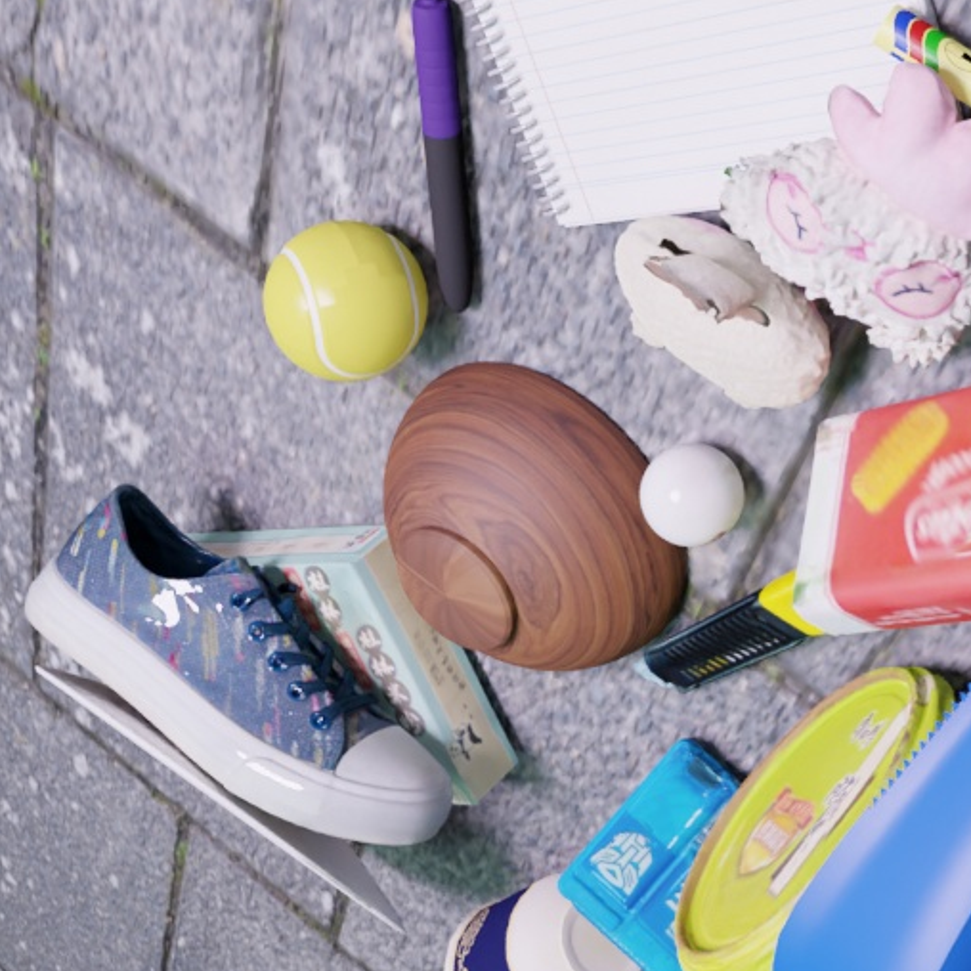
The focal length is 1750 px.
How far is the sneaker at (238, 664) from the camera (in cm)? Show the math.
Opposite edges: (71, 534), (433, 837)
Real span across the view ≈ 22.1 cm
Span in pixels = √((433 - 71)² + (837 - 534)²) = 472 px
Depth = focal length × real span / span in pixels = 1750 × 22.1 / 472 = 81.9 cm
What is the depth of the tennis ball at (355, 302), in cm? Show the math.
Opposite edges: (261, 301), (429, 301)
Real span across the view ≈ 6.8 cm
Span in pixels = 429 - 261 = 168 px
Depth = focal length × real span / span in pixels = 1750 × 6.8 / 168 = 70.8 cm
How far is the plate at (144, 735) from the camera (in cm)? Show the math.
Opposite edges: (36, 665), (402, 926)
Real span across the view ≈ 23.0 cm
Span in pixels = √((402 - 36)² + (926 - 665)²) = 450 px
Depth = focal length × real span / span in pixels = 1750 × 23.0 / 450 = 89.4 cm
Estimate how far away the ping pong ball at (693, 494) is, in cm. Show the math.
Opposite edges: (638, 494), (747, 494)
Real span across the view ≈ 4.2 cm
Span in pixels = 747 - 638 = 109 px
Depth = focal length × real span / span in pixels = 1750 × 4.2 / 109 = 67.4 cm
